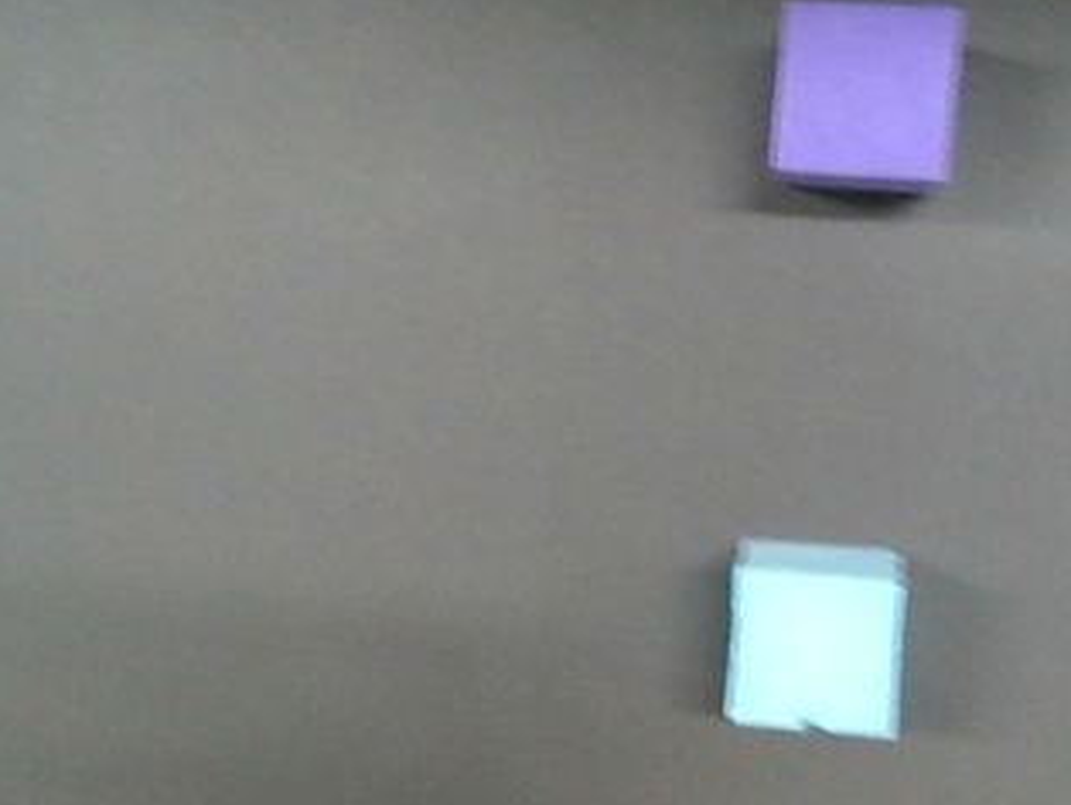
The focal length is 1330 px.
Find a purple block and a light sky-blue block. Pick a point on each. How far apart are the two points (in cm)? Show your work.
Purple block: at (868, 97), depth ~ 46.7 cm
Light sky-blue block: at (820, 608), depth ~ 48.7 cm
Gap in the image plane ~ 18.4 cm
Depth gap = 48.7 - 46.7 = 2.0 cm
Straight-line distance = sqrt(gap in the image plane**2 + depth gap**2) = sqrt(18.4**2 + 2.0**2) = 18.5 cm
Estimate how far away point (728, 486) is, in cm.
54.8
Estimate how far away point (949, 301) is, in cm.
52.5
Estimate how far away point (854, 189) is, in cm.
51.1
